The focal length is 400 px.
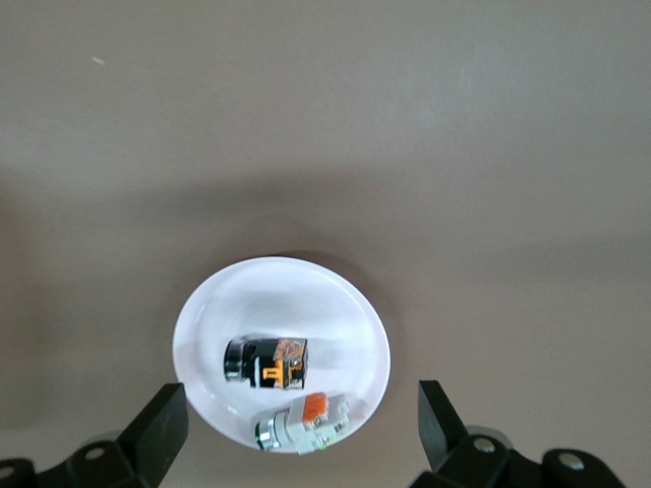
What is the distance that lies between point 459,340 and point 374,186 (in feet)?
0.493

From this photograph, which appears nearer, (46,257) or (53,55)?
(53,55)

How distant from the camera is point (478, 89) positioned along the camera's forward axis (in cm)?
28.6

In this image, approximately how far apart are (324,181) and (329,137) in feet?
0.110

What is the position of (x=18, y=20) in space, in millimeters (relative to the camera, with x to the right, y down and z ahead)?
(-232, -169, 295)

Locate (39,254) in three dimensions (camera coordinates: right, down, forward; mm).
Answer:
(-253, 8, 342)

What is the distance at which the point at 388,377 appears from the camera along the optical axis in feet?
1.068

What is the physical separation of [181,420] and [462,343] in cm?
25.5

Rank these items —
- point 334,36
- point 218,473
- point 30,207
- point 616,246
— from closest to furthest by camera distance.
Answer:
point 334,36, point 616,246, point 30,207, point 218,473

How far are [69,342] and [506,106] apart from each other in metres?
0.424

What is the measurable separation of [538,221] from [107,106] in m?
0.350

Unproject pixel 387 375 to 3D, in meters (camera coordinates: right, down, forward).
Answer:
(0.049, 0.108, 0.325)

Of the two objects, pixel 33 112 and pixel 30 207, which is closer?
pixel 33 112

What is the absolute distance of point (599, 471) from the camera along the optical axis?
92mm

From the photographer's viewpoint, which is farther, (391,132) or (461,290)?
(461,290)

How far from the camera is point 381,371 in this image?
33.1cm

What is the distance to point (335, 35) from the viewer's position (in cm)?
28.3

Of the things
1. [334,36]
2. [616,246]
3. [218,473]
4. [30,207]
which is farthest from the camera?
[218,473]

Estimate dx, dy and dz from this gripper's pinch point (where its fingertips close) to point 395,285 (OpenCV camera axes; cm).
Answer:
(6.7, -2.7, 16.3)

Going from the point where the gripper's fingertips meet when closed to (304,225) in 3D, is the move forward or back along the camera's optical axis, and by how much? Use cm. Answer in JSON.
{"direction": "forward", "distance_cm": 15.6}

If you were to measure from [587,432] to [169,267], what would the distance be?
15.64 inches

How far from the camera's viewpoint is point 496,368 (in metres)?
0.339

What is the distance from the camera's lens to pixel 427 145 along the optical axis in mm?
298

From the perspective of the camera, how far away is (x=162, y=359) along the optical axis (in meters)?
0.360

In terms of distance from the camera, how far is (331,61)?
0.288 metres

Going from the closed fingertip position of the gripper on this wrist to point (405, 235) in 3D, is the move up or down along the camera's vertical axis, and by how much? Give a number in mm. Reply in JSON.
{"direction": "up", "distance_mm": 68}

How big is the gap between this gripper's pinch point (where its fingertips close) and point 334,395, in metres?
0.204
